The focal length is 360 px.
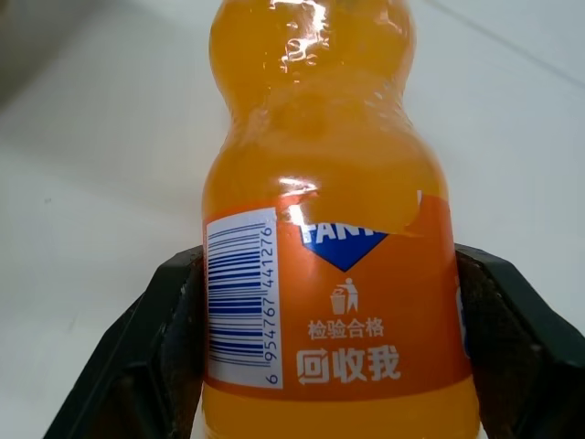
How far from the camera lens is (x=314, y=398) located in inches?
2.44

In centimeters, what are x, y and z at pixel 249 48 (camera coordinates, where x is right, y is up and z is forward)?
(-1.0, 4.2, 8.7)

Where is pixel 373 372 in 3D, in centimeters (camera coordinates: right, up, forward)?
(1.5, -2.6, 6.2)

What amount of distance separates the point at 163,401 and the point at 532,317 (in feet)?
0.215

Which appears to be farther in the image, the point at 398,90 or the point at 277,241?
the point at 398,90

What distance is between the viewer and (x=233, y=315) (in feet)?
0.231

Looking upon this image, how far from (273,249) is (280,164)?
1.7 cm

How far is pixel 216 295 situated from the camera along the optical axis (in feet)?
0.245

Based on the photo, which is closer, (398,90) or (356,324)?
(356,324)

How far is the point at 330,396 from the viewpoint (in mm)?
62

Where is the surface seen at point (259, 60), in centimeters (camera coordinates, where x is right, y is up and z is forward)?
(-0.7, 3.8, 8.7)

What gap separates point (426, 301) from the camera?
2.66 inches

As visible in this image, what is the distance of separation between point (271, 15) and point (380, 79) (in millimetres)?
31

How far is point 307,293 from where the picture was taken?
0.065 meters

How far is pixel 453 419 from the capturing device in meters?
0.065

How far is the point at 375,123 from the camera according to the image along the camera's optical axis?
78 mm

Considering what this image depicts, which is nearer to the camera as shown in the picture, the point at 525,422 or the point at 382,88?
the point at 525,422

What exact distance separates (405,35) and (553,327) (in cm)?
7.5

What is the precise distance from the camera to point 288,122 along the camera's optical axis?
0.078 meters

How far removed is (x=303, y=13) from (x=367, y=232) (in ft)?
0.183

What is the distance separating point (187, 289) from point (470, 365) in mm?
60
